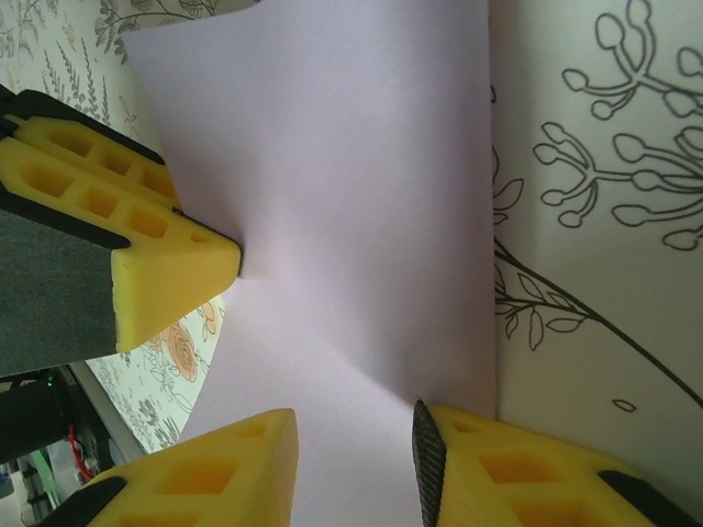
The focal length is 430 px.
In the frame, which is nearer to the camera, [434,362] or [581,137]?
[581,137]

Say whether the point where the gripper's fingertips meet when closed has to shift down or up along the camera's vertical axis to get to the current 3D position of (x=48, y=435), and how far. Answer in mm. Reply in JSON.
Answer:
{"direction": "down", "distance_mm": 125}

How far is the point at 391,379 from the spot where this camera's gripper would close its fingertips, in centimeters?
1.2

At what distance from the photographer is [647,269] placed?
2.32 inches

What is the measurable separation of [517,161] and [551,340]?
30mm

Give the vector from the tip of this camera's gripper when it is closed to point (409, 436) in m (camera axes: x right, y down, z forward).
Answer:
(0.011, 0.004, 0.004)

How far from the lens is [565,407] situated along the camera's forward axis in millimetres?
72

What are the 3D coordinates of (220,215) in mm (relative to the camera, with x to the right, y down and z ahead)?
(-39, -14, 123)

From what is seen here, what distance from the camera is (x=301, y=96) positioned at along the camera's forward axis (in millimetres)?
95

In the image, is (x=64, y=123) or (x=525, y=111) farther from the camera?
(x=64, y=123)

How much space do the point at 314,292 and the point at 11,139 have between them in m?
0.080

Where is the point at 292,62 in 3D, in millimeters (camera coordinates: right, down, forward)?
(-14, -45, 95)

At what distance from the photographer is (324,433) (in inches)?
4.68

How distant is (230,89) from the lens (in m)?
0.111

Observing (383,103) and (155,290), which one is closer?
(383,103)

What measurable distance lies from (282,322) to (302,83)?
0.064 metres

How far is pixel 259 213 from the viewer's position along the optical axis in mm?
115

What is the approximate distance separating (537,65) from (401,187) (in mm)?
30

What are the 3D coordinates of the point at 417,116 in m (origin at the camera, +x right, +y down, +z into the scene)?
(0.011, -0.026, 0.076)

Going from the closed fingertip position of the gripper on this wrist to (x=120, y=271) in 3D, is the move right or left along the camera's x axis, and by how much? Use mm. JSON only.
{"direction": "left", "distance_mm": 55}

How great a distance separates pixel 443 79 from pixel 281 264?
6.4 cm

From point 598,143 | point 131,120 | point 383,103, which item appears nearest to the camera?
point 598,143

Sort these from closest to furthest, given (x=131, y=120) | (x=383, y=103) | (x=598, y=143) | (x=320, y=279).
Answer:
(x=598, y=143) < (x=383, y=103) < (x=320, y=279) < (x=131, y=120)

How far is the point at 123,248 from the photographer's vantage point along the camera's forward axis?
0.096 metres

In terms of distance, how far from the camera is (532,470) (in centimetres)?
7.1

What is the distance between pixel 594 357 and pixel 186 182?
0.110 meters

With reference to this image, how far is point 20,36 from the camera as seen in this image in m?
0.278
